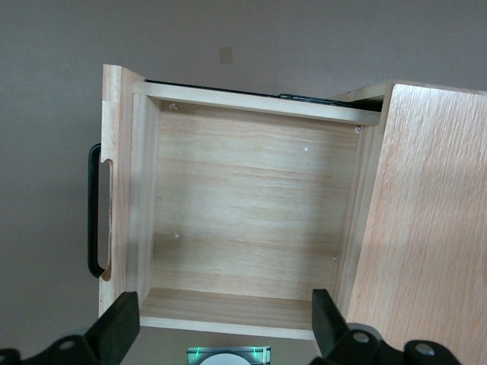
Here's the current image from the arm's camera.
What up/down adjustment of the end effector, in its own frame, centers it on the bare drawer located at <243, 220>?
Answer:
down by 0.034 metres
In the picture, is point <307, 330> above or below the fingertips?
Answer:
below
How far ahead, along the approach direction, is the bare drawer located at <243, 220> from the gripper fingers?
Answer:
0.240 metres
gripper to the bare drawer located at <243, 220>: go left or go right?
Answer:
right
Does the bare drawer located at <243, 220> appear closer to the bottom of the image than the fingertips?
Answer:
no
